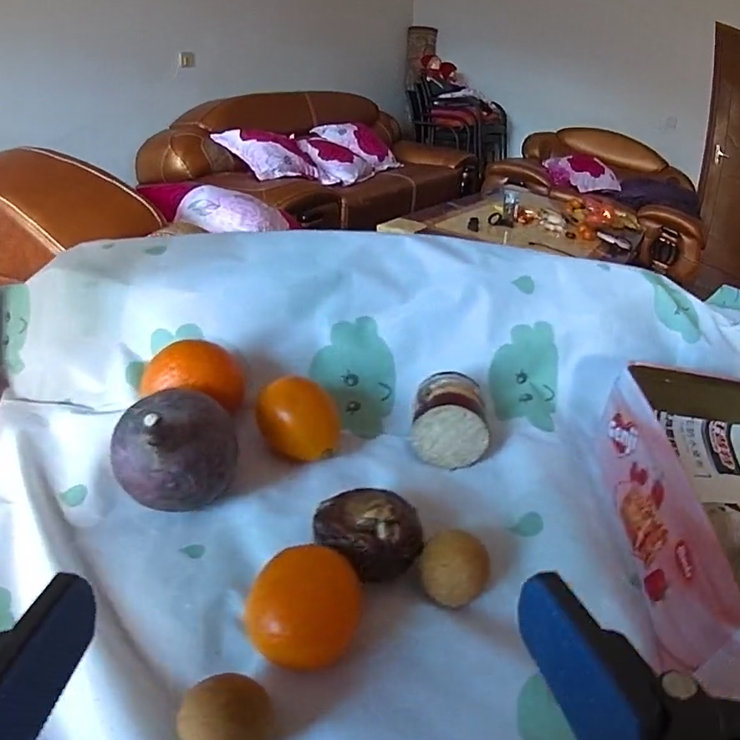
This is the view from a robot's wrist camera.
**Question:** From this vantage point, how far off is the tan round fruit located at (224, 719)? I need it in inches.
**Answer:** 4.7 inches

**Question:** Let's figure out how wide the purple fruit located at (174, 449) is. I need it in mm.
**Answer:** 50 millimetres

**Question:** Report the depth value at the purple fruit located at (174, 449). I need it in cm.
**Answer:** 18.0 centimetres

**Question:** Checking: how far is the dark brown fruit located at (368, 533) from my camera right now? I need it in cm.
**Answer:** 16.6 centimetres

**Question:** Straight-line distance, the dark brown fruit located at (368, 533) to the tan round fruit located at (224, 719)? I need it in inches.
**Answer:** 3.0 inches

